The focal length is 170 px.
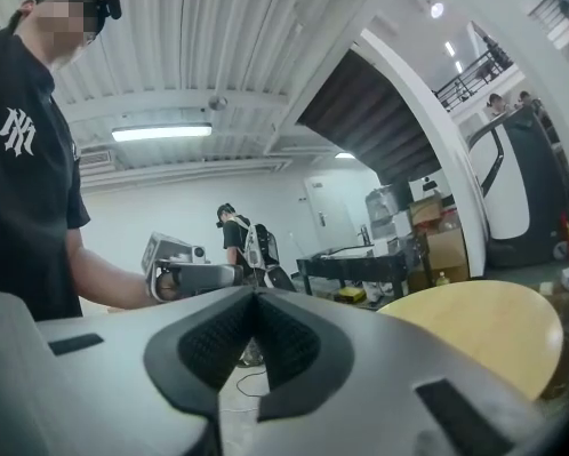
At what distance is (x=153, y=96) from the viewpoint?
113.5cm

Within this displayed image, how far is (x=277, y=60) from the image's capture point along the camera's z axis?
1.325 m

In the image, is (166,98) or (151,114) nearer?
(166,98)

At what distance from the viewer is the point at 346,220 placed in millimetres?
4162

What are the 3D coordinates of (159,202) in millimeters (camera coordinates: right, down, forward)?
(-2106, -378, 2431)

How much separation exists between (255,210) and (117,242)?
2494 millimetres

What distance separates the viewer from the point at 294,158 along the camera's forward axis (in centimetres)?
365.1

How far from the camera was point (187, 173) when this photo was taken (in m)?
2.457

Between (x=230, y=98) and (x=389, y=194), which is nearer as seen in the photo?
(x=230, y=98)

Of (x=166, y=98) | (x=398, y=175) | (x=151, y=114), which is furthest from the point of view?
(x=398, y=175)

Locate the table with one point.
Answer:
[481,337]

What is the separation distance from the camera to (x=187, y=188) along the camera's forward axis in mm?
2690

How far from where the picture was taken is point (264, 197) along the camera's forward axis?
3.326 m

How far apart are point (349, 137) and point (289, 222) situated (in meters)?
1.877

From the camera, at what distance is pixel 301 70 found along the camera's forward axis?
4.926ft

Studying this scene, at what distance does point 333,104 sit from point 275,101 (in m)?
0.827

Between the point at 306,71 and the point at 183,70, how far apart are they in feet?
4.304

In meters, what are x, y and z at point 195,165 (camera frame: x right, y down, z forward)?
(-1.397, -0.987, 2.386)
